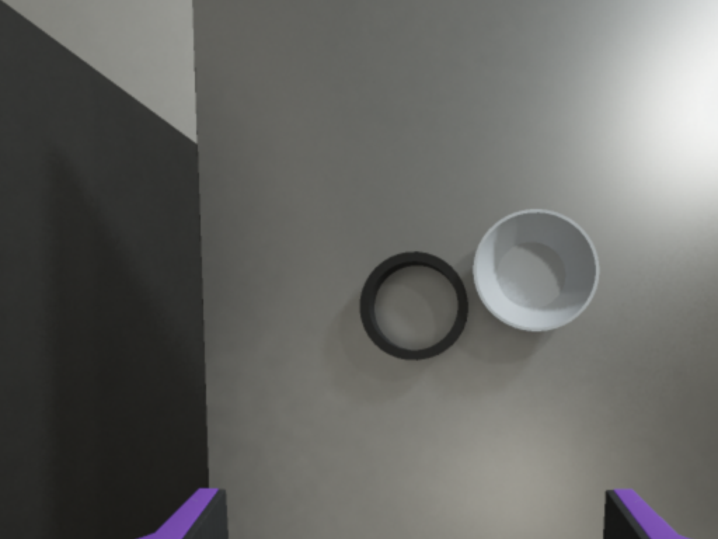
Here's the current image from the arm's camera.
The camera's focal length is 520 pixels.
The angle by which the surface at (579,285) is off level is 59°.
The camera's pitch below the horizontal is 75°.
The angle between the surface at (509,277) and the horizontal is 0°.
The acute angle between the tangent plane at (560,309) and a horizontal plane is 59°.
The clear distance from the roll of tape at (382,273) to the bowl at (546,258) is 0.012 meters.
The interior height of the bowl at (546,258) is 0.032 meters.
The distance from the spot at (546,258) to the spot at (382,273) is 0.143 meters.
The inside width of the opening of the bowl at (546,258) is 0.095 meters.
